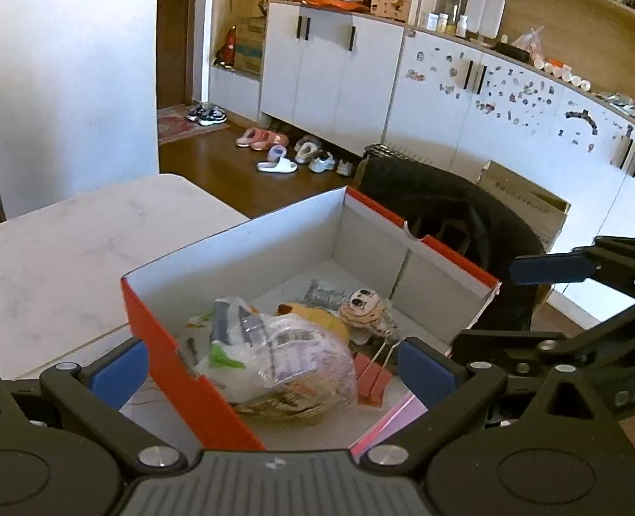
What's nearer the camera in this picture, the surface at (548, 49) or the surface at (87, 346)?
The surface at (87, 346).
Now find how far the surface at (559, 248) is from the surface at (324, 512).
6ft.
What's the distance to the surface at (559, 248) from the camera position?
5ft.
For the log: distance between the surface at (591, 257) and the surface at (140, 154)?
5ft.
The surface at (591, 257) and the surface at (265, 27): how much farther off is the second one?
7ft.
